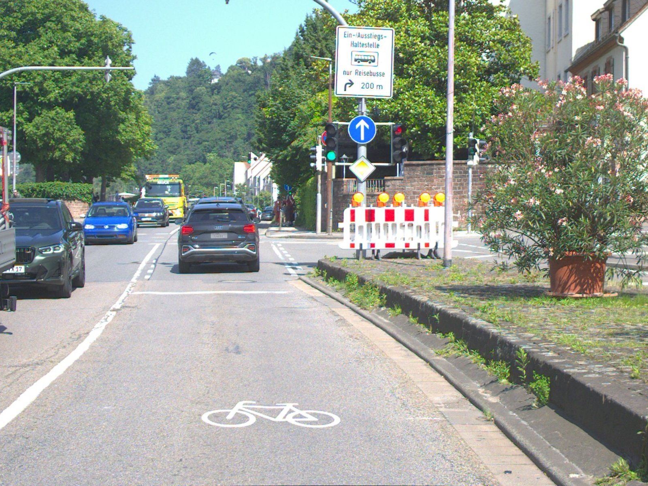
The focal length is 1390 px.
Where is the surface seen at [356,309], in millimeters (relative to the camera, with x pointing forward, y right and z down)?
(20035, 468, 955)

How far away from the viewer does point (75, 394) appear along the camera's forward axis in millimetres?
11308

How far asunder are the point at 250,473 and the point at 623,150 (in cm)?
955

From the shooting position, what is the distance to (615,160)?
16518mm

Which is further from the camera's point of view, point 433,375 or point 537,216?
point 537,216

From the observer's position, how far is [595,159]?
15939 mm

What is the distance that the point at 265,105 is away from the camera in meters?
75.7

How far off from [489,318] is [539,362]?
2.97 meters

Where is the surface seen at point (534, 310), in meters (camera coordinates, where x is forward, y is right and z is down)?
(14.51, 2.20, 0.70)

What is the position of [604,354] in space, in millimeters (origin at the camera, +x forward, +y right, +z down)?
(10167, 2056, 810)

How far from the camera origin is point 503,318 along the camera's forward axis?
13.2 meters

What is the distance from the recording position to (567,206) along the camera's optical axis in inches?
621

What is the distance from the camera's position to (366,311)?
64.1 feet

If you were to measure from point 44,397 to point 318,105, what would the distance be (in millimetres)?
55111

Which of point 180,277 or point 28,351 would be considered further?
point 180,277

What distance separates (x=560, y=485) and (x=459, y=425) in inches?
81.1

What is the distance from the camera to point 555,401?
31.5ft

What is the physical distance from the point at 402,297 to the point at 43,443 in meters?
10.4

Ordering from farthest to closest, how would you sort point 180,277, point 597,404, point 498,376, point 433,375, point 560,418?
point 180,277 > point 433,375 > point 498,376 > point 560,418 > point 597,404

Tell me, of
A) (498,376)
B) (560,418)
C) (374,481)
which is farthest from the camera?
(498,376)

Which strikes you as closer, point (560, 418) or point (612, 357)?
point (560, 418)

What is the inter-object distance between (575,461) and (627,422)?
0.42m

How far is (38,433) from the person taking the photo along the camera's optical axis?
9.35 meters
